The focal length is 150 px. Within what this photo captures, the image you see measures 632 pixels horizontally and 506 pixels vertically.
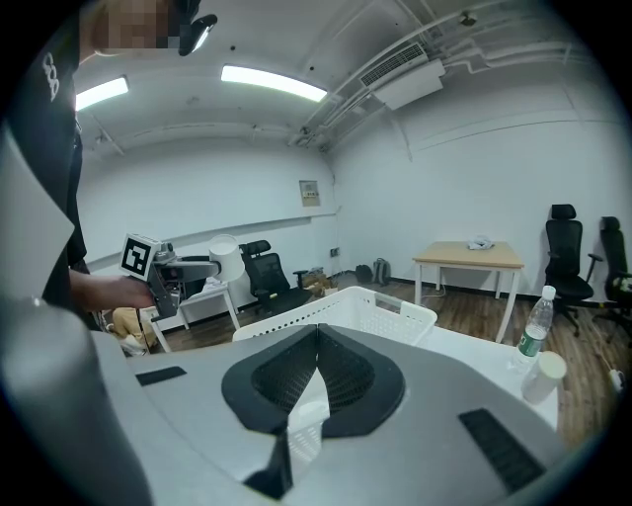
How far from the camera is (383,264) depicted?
8.301 ft

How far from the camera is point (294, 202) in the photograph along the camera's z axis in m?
2.799

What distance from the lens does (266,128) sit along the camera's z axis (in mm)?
1979

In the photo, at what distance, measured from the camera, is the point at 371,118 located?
6.812 ft

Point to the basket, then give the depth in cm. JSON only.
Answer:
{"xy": [380, 314], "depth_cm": 35.8}

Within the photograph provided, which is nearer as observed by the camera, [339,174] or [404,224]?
[404,224]

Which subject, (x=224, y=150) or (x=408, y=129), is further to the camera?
(x=224, y=150)

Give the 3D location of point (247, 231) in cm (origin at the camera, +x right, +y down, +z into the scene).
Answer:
(-121.2, -34.6, 242.8)

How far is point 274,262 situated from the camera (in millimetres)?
2043

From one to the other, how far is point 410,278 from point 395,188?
1525mm

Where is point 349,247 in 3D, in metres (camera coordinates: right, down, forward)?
(0.694, -0.095, 3.287)

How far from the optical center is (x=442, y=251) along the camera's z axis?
52.81 inches

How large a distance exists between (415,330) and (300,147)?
139.11 inches

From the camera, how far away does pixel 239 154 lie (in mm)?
2194

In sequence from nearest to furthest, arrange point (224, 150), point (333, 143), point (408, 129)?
1. point (408, 129)
2. point (224, 150)
3. point (333, 143)

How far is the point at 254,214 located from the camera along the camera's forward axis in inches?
95.28

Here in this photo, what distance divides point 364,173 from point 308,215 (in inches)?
53.89

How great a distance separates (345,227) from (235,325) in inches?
107.22
